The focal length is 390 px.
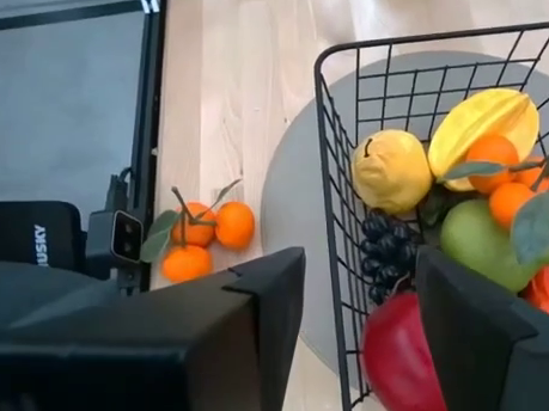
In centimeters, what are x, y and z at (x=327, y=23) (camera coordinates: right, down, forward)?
(6.5, -22.3, 46.0)

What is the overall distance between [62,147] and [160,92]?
1.15 meters

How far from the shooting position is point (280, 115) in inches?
16.67

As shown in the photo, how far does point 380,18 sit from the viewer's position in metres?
0.45

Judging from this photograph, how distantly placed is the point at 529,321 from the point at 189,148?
15.84 inches

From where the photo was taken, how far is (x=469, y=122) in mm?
299

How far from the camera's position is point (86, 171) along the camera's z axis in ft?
4.52

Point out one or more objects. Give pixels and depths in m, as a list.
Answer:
- red apple [403,356]: 0.202 m
- green pear [482,243]: 0.266 m
- yellow lemon [391,171]: 0.298 m
- starfruit [479,121]: 0.295 m

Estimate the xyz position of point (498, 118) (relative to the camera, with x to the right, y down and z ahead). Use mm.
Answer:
(181, -70, 290)

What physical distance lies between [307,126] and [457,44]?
200 mm

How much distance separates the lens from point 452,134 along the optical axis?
0.30 metres

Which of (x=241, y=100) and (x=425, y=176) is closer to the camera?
(x=425, y=176)

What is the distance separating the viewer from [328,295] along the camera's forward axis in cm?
34.3

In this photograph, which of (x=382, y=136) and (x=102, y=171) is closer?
(x=382, y=136)

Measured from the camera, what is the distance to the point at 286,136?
1.346 ft

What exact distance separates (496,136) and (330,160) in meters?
0.16

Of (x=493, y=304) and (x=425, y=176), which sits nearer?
(x=493, y=304)

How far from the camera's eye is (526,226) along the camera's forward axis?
224 mm
